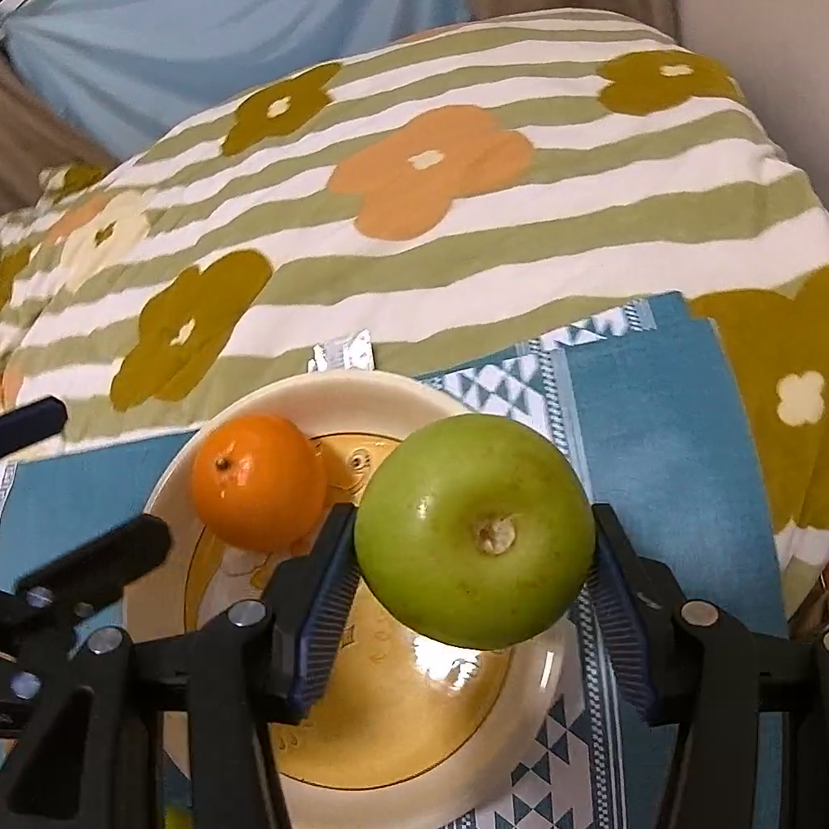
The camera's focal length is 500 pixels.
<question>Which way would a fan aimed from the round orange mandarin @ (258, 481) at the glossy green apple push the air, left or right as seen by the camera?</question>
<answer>right</answer>
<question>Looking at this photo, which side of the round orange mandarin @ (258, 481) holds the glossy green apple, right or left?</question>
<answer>right</answer>
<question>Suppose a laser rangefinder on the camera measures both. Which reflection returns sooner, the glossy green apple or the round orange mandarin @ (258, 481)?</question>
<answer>the glossy green apple</answer>
